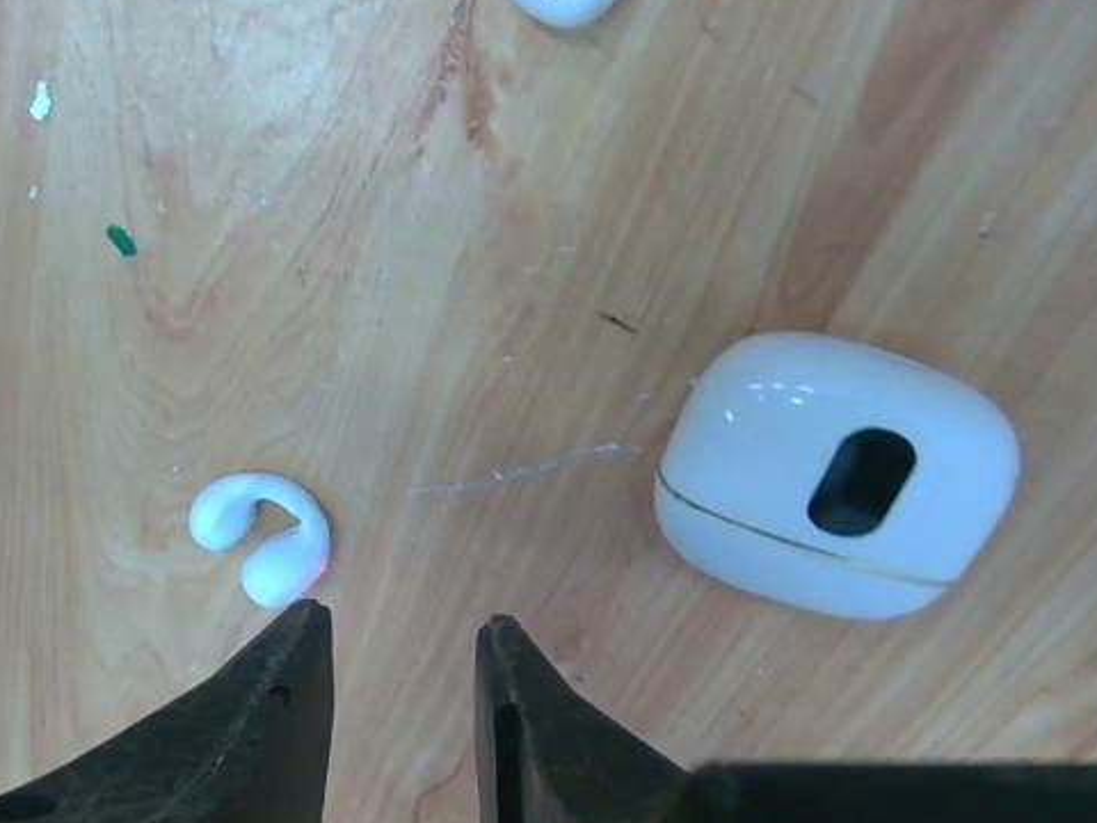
the smooth white oval charging case located at (842,456) how wide
(in mm)
52 mm
So how far away from us is the smooth white oval charging case located at (842,456) in this picture? (in mm)
149 mm
